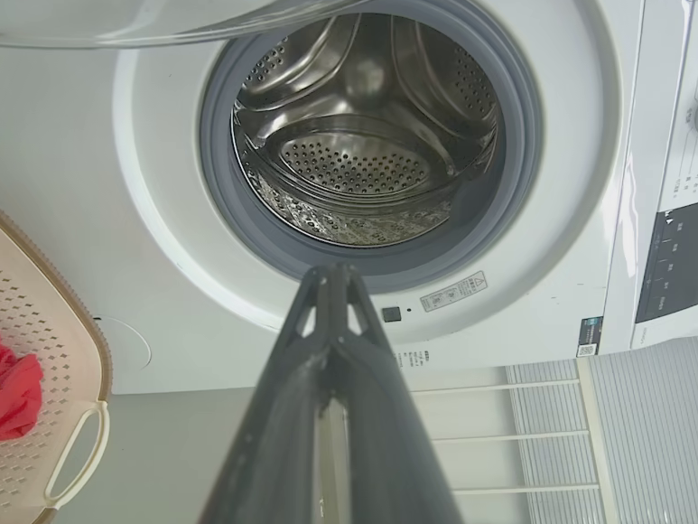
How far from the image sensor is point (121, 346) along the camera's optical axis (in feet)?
2.039

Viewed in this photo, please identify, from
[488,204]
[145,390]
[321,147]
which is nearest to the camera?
[488,204]

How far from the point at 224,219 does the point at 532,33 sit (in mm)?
363

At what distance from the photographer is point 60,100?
0.424m

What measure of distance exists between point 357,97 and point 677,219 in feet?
1.750

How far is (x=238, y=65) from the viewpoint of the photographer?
0.408 m

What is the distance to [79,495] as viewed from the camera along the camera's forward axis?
637 millimetres

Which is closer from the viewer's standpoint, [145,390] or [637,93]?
[637,93]

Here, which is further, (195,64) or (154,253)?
(154,253)

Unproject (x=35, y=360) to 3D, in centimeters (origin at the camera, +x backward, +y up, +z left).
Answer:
(-50.4, -11.5, 36.6)

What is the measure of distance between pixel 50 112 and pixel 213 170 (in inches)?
6.66

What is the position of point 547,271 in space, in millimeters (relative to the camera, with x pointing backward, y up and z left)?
(-500, -11, -222)

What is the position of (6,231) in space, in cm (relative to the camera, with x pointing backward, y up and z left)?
(-41.9, 3.0, 33.6)

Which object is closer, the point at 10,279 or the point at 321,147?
the point at 10,279

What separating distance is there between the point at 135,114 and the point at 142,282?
0.210m

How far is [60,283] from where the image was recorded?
0.469m

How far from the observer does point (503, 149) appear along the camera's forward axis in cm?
44.4

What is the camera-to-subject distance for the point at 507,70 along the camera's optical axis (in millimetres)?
399

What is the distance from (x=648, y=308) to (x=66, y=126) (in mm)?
684

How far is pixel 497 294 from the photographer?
537 mm

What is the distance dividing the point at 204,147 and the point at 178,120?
0.120ft

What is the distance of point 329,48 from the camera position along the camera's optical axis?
74.3 cm

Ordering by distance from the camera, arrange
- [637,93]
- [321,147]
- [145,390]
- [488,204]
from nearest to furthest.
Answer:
1. [637,93]
2. [488,204]
3. [145,390]
4. [321,147]
